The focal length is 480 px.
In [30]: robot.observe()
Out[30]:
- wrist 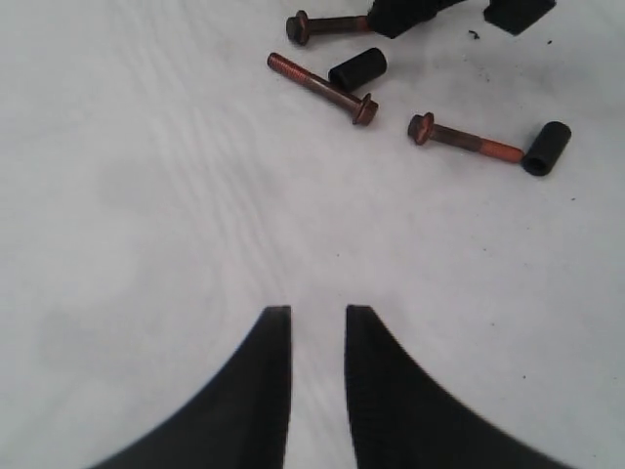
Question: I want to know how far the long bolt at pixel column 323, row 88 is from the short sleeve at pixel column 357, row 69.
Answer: 2.3cm.

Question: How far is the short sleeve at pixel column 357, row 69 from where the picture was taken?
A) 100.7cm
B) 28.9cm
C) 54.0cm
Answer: B) 28.9cm

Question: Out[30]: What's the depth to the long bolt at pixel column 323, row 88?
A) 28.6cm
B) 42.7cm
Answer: A) 28.6cm

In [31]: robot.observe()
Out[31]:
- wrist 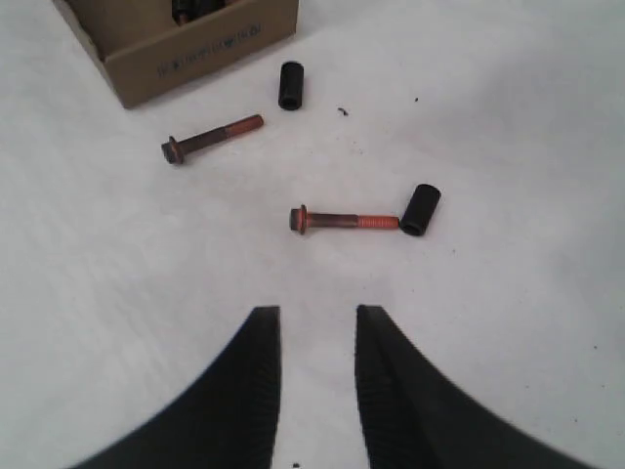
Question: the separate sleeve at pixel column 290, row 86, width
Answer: 1.8cm.

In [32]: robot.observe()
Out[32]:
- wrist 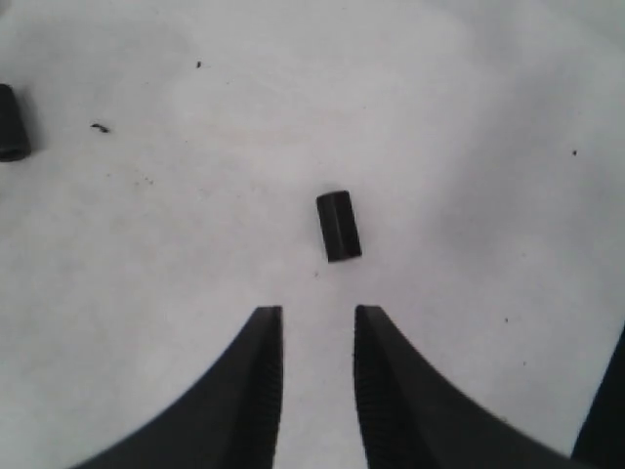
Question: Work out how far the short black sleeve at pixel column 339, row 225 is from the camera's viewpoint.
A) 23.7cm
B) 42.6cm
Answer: A) 23.7cm

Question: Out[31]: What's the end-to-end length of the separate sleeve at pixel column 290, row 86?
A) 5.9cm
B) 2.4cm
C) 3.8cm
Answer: C) 3.8cm

